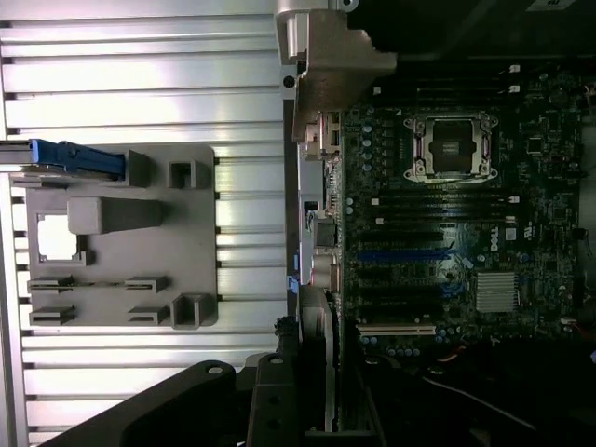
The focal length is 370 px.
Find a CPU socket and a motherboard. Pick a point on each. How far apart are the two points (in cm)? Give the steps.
CPU socket: at (452, 142), depth: about 39.3 cm
Motherboard: at (456, 199), depth: about 39.8 cm
Offset across the image: about 6.2 cm
Depth offset = 39.8 - 39.3 = 0.5 cm
Distance = sqrt(offset across the image^2 + depth offset^2) = sqrt(6.2^2 + 0.5^2) = 6.2 cm
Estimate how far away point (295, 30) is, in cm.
25.0
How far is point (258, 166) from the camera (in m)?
0.416
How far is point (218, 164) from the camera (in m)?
0.419
